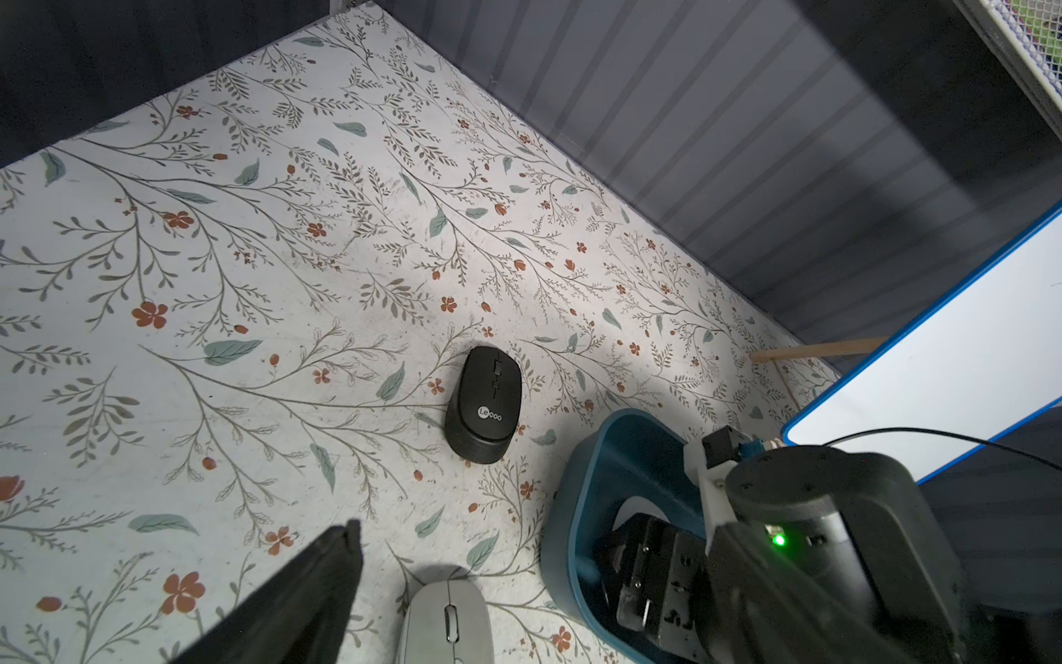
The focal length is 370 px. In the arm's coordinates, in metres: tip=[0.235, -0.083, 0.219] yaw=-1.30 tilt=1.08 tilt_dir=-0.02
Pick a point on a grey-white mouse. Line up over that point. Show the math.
Grey-white mouse: pixel (448, 621)
Where the gripper would land: (386, 558)
Offset right in the picture ~ 0.038 m
Offset up in the picture ~ -0.031 m
Picture right, in the arm's axes = (cos(yaw), sin(yaw)) = (cos(-1.30), sin(-1.30)) = (0.267, -0.964)
Picture up, in the arm's axes = (-sin(yaw), cos(yaw)) = (0.964, 0.267)
Move = offset right * picture right + offset up * picture up = 0.038 * (0.267, -0.964) + (-0.031) * (0.964, 0.267) = (-0.020, -0.045) m
Goal = tip + move = (0.235, -0.083) + (-0.020, -0.045) = (0.215, -0.128) m
Distance to move = sqrt((-0.020)**2 + (-0.045)**2) = 0.049 m
Lined up to begin with (within 0.02 m)? 0.049 >= 0.02, so no
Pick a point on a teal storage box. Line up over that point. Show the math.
Teal storage box: pixel (625, 462)
Where the gripper would land: (386, 558)
Offset right in the picture ~ 0.217 m
Offset up in the picture ~ 0.082 m
Picture right, in the arm's axes = (cos(yaw), sin(yaw)) = (cos(-1.30), sin(-1.30)) = (0.267, -0.964)
Picture up, in the arm's axes = (-sin(yaw), cos(yaw)) = (0.964, 0.267)
Move = offset right * picture right + offset up * picture up = 0.217 * (0.267, -0.964) + 0.082 * (0.964, 0.267) = (0.137, -0.187) m
Goal = tip + move = (0.235, -0.083) + (0.137, -0.187) = (0.372, -0.270) m
Distance to move = sqrt(0.137**2 + (-0.187)**2) = 0.232 m
Lined up to begin with (within 0.02 m)? 0.232 >= 0.02, so no
